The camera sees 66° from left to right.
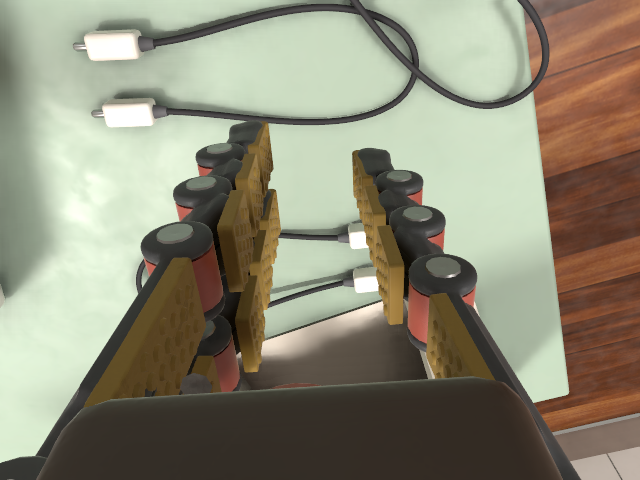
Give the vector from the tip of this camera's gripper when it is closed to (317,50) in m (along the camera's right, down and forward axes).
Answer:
(0.000, -0.101, 0.133)

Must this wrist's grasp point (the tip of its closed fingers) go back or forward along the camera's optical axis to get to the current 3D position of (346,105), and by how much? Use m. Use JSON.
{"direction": "forward", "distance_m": 0.151}

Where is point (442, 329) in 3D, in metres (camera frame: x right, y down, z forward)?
(0.024, 0.017, 0.096)

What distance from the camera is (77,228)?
0.362 meters

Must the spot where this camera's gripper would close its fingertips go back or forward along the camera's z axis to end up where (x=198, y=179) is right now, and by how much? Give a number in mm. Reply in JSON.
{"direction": "back", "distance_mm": 40}

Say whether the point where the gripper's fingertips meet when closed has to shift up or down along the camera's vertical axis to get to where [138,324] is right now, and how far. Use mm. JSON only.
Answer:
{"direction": "down", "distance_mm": 28}

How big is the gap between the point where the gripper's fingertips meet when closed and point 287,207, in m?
0.189

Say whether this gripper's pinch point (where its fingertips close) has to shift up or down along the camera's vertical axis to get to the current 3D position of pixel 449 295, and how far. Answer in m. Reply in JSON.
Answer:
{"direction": "down", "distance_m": 0.026}

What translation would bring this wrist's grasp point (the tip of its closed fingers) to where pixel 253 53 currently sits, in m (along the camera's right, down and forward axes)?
(-0.039, -0.099, 0.133)

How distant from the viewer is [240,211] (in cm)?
11.8

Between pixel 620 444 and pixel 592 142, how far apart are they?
1.048m

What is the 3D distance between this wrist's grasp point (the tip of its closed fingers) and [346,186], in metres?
0.183

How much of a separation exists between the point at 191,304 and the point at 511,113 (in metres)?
0.288

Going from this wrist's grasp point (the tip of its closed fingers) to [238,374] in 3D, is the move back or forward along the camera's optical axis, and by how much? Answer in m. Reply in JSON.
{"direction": "back", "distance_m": 0.044}

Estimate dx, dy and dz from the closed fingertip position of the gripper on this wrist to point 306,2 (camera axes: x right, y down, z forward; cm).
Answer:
(-0.6, -12.4, 11.9)

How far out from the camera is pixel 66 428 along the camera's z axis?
32 millimetres

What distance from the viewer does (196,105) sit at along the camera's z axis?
1.041 feet

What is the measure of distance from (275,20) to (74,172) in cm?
17.1

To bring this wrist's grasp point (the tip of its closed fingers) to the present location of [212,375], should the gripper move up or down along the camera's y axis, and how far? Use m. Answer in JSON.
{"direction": "down", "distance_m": 0.044}

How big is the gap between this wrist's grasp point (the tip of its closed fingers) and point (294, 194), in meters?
0.184
